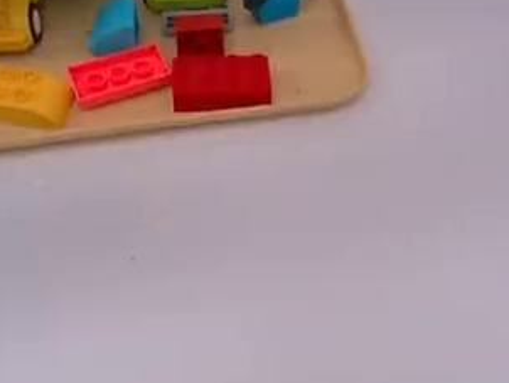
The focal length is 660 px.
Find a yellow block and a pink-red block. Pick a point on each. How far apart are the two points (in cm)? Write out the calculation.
Yellow block: at (27, 98), depth: about 41.4 cm
Pink-red block: at (122, 75), depth: about 44.3 cm
Gap across the image: about 5.7 cm
Depth gap = 44.3 - 41.4 = 2.9 cm
Total distance = sqrt(gap across the image^2 + depth gap^2) = sqrt(5.7^2 + 2.9^2) = 6.4 cm
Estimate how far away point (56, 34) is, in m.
0.473
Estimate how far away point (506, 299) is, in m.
0.373
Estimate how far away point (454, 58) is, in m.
0.475
